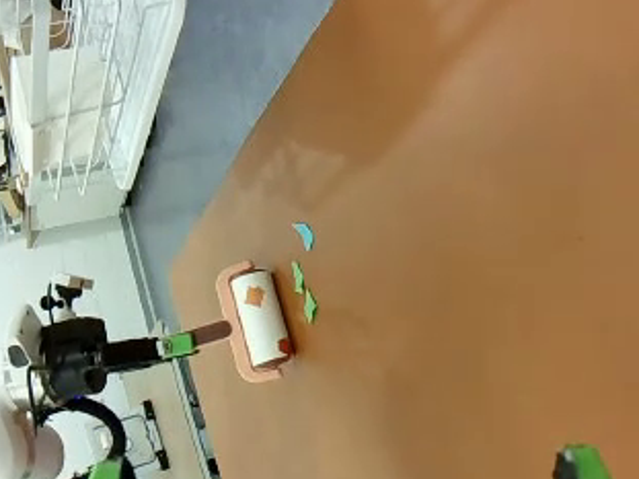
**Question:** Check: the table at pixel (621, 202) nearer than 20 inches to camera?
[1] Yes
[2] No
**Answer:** 1

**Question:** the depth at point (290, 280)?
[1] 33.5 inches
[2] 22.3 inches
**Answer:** 1

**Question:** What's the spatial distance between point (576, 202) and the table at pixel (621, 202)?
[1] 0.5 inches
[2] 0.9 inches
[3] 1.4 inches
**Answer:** 3

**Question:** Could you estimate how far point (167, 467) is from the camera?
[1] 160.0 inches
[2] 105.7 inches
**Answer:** 2

